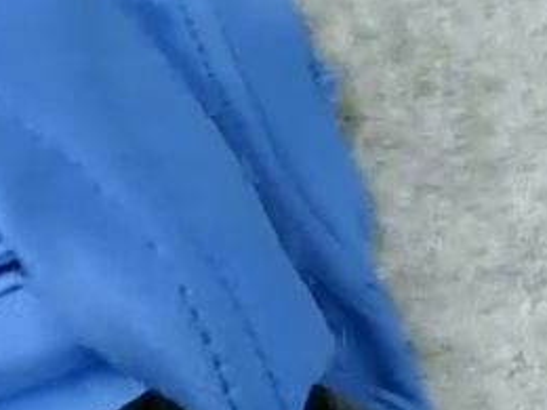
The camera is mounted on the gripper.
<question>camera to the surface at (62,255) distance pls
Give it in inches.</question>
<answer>around 4.8 inches</answer>
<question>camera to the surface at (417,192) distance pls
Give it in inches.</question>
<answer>around 9.3 inches</answer>
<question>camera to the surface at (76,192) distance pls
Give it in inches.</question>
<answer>around 4.9 inches</answer>
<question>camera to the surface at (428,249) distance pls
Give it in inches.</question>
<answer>around 9.2 inches</answer>
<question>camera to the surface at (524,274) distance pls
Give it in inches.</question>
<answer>around 9.4 inches</answer>
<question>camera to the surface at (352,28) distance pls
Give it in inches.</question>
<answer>around 9.4 inches</answer>
